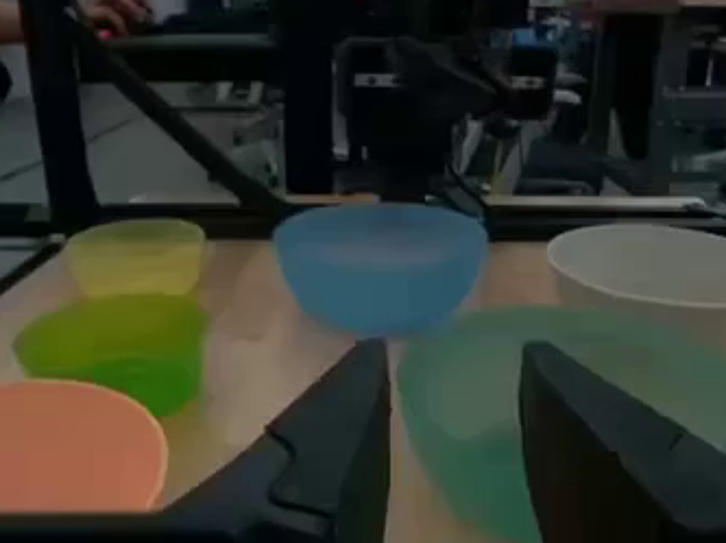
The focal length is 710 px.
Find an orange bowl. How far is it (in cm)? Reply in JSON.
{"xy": [40, 445], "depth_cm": 34.3}
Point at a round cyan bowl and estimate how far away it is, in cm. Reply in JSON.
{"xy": [408, 243], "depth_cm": 62.7}
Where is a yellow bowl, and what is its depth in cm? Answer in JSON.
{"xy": [134, 258], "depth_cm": 65.7}
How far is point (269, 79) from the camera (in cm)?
102.2
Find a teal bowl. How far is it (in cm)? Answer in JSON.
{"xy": [463, 363], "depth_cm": 41.6}
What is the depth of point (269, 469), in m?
0.067
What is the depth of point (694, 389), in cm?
37.2
